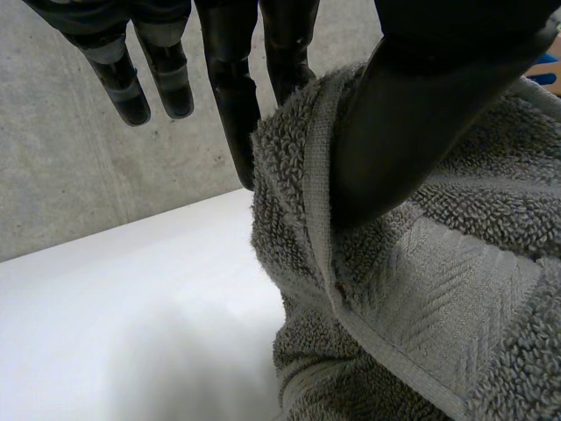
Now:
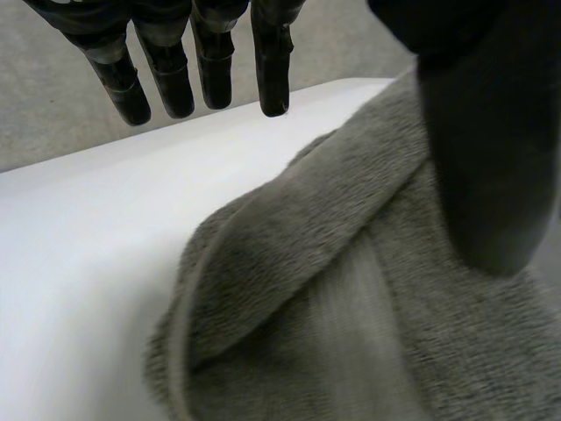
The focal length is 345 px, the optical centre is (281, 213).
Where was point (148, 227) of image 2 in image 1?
[76, 366]
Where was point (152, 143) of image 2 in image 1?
[150, 232]
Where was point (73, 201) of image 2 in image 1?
[38, 310]
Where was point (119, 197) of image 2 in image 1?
[78, 312]
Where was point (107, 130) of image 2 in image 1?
[114, 215]
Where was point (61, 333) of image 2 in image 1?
out of view
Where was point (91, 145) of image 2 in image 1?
[98, 229]
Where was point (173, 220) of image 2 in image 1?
[104, 358]
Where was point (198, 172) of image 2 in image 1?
[166, 282]
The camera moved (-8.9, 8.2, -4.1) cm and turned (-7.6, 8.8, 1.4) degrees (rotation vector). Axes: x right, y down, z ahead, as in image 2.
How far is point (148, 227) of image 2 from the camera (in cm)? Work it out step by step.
In image 1: (76, 366)
Lens distortion: small
Without the rotation = (76, 366) rotated by (7.6, -8.8, -1.4) degrees = (14, 333)
Disparity in x = 14 - 148 = -134 px
Pixels from centre = 14 - 281 = -267 px
Depth = (focal length · move right - pixels from centre · move ahead) / disparity = (345 · (-8.9) - (-267) · (-4.1)) / (-134) = (-3070.5 - 1094.7) / (-134) = -4165.2 / (-134) = 31.1 cm
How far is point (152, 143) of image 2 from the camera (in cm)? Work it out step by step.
In image 1: (150, 232)
Lens distortion: small
Without the rotation = (150, 232) rotated by (7.6, -8.8, -1.4) degrees = (85, 190)
Disparity in x = 85 - 152 = -67 px
Pixels from centre = 85 - 281 = -196 px
Depth = (focal length · move right - pixels from centre · move ahead) / disparity = (345 · (-8.9) - (-196) · (-4.1)) / (-67) = (-3070.5 - 803.6) / (-67) = -3874.1 / (-67) = 57.8 cm
